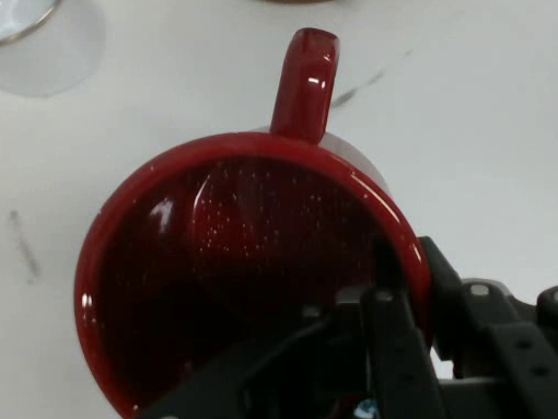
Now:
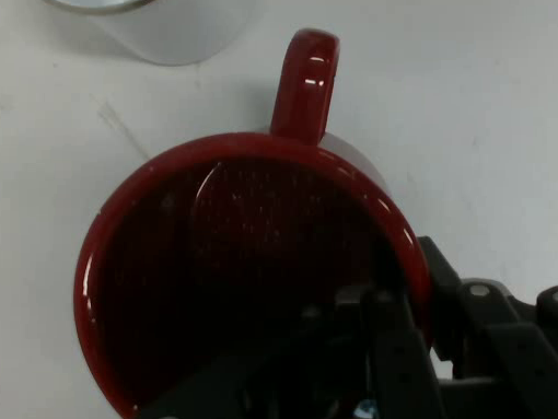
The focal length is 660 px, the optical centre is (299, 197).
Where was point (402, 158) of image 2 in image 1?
hidden
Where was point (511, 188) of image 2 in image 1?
hidden
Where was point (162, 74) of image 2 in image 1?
[15, 100]
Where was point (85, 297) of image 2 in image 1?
moved
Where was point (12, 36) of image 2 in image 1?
out of view
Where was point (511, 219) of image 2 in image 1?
hidden
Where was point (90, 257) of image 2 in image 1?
moved
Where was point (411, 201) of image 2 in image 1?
hidden
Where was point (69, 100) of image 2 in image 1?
out of view
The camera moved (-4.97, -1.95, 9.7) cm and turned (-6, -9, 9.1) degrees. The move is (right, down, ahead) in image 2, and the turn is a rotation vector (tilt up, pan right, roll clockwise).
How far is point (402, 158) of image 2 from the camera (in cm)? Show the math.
Same point in image 1: hidden, so can't triangulate
Estimated depth ≈ 28.1 cm
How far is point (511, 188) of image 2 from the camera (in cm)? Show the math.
Same point in image 1: hidden, so can't triangulate
Estimated depth ≈ 27.2 cm
